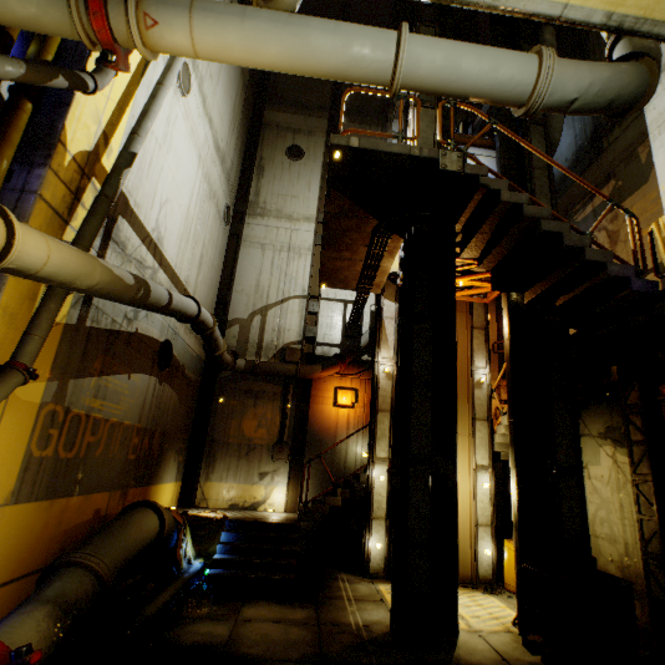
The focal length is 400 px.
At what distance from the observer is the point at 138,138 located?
23.7ft

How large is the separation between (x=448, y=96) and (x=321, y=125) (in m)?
16.0

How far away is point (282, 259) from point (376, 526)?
1038 cm

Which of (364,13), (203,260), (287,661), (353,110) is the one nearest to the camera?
(287,661)

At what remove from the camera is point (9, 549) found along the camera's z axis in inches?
224

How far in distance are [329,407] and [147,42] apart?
11961 millimetres

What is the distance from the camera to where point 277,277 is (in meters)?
16.0

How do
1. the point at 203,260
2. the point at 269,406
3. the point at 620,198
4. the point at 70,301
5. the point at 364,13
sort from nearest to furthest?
the point at 70,301 → the point at 620,198 → the point at 203,260 → the point at 269,406 → the point at 364,13

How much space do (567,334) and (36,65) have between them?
10.0 meters

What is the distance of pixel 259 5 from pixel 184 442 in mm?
12037

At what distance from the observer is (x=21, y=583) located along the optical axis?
6009 mm

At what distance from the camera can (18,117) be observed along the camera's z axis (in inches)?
207

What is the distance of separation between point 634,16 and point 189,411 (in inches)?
531

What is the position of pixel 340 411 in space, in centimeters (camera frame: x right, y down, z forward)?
(32, 291, 1447)

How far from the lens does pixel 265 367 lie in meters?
14.0

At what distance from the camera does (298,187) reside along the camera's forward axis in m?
17.4

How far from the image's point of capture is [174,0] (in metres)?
3.87

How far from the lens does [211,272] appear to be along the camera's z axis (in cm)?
1424

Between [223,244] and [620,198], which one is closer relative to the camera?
[620,198]

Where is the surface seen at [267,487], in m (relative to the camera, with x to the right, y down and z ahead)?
(-2.19, 5.27, 13.52)

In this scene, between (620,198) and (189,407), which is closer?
(620,198)

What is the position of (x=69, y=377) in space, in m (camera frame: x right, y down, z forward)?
(-4.27, 0.75, 6.68)

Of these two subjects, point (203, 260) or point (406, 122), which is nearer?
point (203, 260)
